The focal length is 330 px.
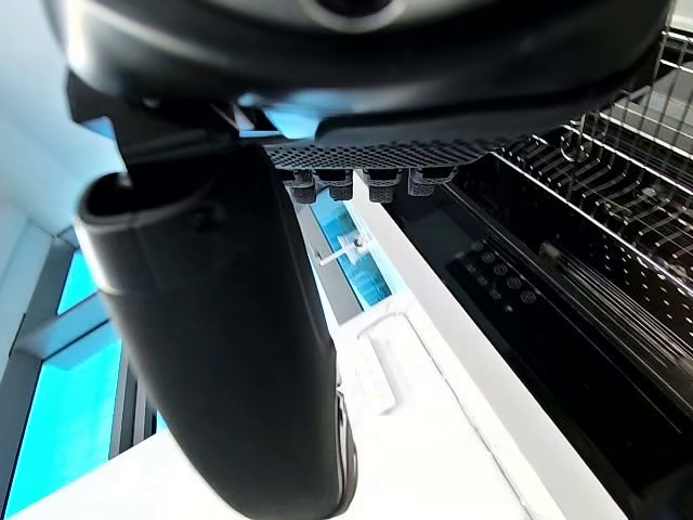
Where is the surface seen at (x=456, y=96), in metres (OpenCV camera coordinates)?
(0.016, -0.025, 0.049)

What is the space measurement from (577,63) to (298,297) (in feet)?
0.18

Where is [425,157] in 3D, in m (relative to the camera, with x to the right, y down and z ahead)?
(0.019, -0.028, 0.085)

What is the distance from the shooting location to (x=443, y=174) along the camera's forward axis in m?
0.11

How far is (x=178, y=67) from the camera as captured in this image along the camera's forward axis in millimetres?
42

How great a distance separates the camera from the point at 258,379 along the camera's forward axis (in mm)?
58

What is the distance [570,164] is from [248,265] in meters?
0.58

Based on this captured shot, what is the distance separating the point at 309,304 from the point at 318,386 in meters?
0.02

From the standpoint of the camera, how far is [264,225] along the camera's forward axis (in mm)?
53

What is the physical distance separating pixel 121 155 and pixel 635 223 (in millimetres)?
539

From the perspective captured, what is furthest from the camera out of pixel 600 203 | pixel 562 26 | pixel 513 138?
pixel 600 203

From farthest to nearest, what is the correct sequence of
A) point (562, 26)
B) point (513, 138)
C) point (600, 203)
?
point (600, 203) > point (513, 138) > point (562, 26)

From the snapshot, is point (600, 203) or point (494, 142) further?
point (600, 203)

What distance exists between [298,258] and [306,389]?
1.06 inches

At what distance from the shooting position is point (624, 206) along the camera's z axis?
427 millimetres

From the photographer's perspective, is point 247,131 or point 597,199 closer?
point 247,131

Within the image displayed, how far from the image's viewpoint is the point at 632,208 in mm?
421

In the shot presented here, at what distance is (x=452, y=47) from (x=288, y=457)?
0.08m

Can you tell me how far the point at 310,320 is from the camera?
0.216ft

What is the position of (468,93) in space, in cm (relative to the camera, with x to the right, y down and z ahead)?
(1.7, -2.5, 4.8)

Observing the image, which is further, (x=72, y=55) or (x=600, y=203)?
(x=600, y=203)

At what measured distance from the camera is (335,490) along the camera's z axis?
0.256ft

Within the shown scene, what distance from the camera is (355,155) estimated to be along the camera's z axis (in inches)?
3.41
